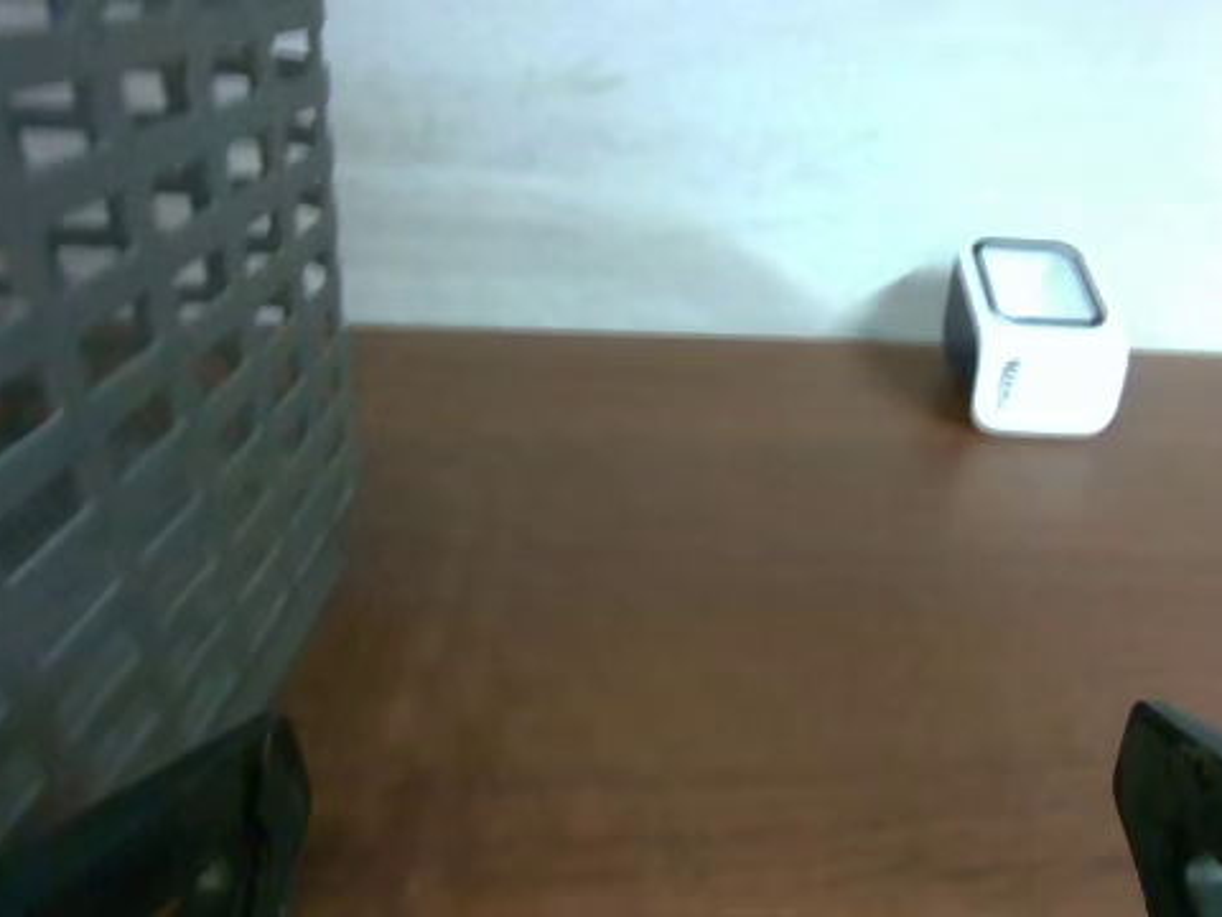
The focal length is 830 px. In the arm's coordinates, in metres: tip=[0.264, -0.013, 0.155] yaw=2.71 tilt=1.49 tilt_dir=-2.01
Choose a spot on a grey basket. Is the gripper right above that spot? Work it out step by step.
Grey basket: pixel (131, 447)
Spot straight below the gripper: below the picture
Gap right in the picture ≈ -0.138 m
Gap up in the picture ≈ 0.106 m
Picture right, in the arm's axes = (cos(yaw), sin(yaw)) = (cos(2.71), sin(2.71)) = (-0.908, 0.418)
Picture up, in the arm's axes = (-sin(yaw), cos(yaw)) = (-0.418, -0.908)
Move = gap right × picture right + gap up × picture up = -0.138 × (-0.908, 0.418) + 0.106 × (-0.418, -0.908) = (0.081, -0.154) m
Goal = tip + move = (0.264, -0.013) + (0.081, -0.154) = (0.345, -0.167) m
Length of the move = √(0.081² + (-0.154)²) = 0.174 m
Lined up (within 0.02 m)? 0.174 ≥ 0.02, so no
